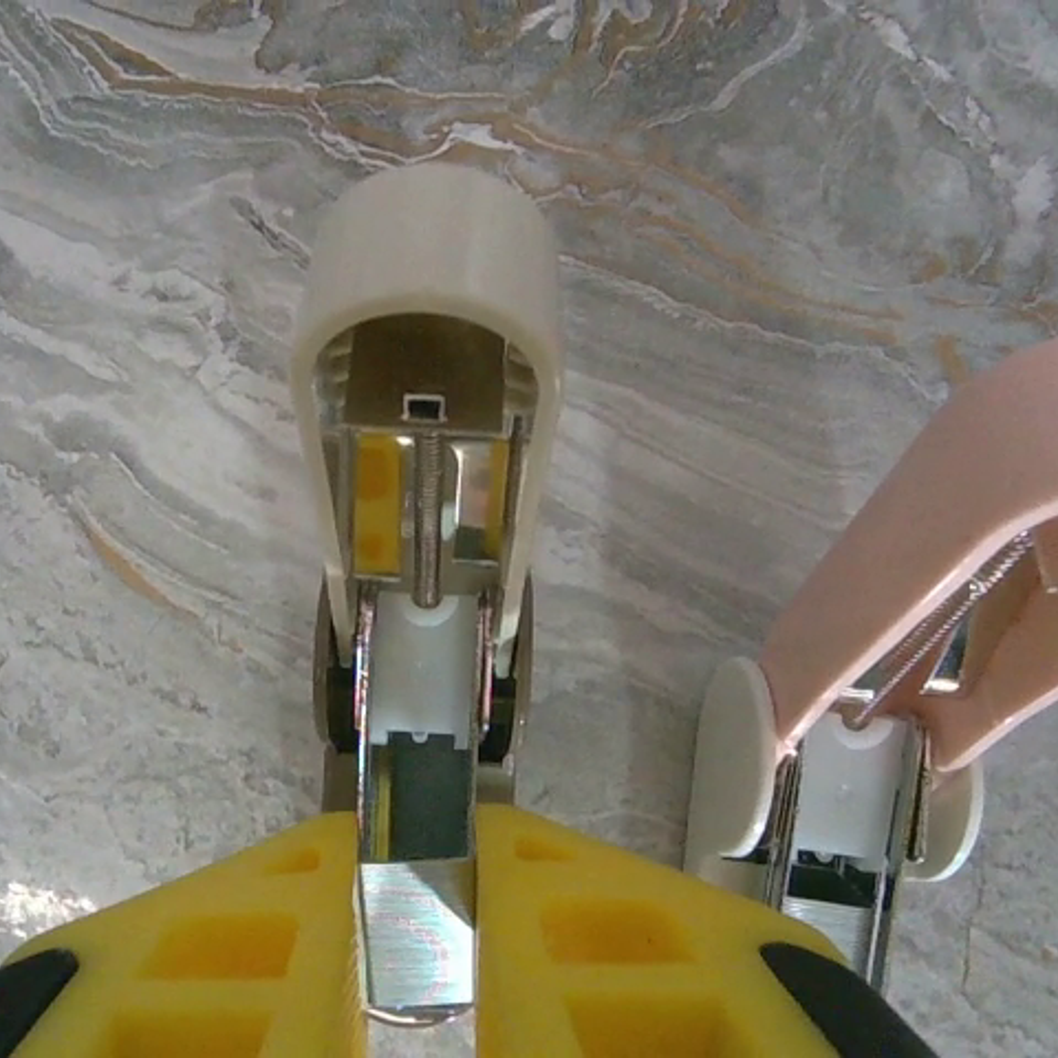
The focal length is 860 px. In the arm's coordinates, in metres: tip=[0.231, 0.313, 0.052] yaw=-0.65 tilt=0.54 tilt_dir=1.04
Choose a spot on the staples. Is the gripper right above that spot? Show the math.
Staples: pixel (417, 944)
Where the gripper would land: (425, 827)
Offset right in the picture ≈ -0.001 m
Offset up in the picture ≈ -0.013 m
Picture right, in the arm's axes = (cos(yaw), sin(yaw)) = (cos(-0.65), sin(-0.65)) = (0.796, -0.605)
Picture up, in the arm's axes = (-sin(yaw), cos(yaw)) = (0.605, 0.796)
Move = offset right × picture right + offset up × picture up = -0.001 × (0.796, -0.605) + (-0.013) × (0.605, 0.796) = (-0.009, -0.010) m
Target = tip + move = (0.231, 0.313) + (-0.009, -0.010) = (0.222, 0.303) m
Length of the move = √((-0.009)² + (-0.010)²) = 0.013 m
Lined up (within 0.02 m)? 0.013 < 0.02, so yes
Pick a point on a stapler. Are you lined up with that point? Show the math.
Stapler: pixel (428, 265)
Where the gripper would land: (425, 827)
Offset right in the picture ≈ 0.004 m
Offset up in the picture ≈ 0.052 m
Picture right, in the arm's axes = (cos(yaw), sin(yaw)) = (cos(-0.65), sin(-0.65)) = (0.796, -0.605)
Picture up, in the arm's axes = (-sin(yaw), cos(yaw)) = (0.605, 0.796)
Move = offset right × picture right + offset up × picture up = 0.004 × (0.796, -0.605) + 0.052 × (0.605, 0.796) = (0.035, 0.039) m
Target = tip + move = (0.231, 0.313) + (0.035, 0.039) = (0.266, 0.352) m
Length of the move = √(0.035² + 0.039²) = 0.052 m
Lined up (within 0.02 m)? 0.052 ≥ 0.02, so no
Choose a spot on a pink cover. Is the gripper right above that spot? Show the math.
Pink cover: pixel (957, 541)
Where the gripper would land: (425, 827)
Offset right in the picture ≈ 0.047 m
Offset up in the picture ≈ 0.031 m
Picture right, in the arm's axes = (cos(yaw), sin(yaw)) = (cos(-0.65), sin(-0.65)) = (0.796, -0.605)
Picture up, in the arm's axes = (-sin(yaw), cos(yaw)) = (0.605, 0.796)
Move = offset right × picture right + offset up × picture up = 0.047 × (0.796, -0.605) + 0.031 × (0.605, 0.796) = (0.056, -0.004) m
Target = tip + move = (0.231, 0.313) + (0.056, -0.004) = (0.287, 0.309) m
Length of the move = √(0.056² + (-0.004)²) = 0.056 m
Lined up (within 0.02 m)? 0.056 ≥ 0.02, so no
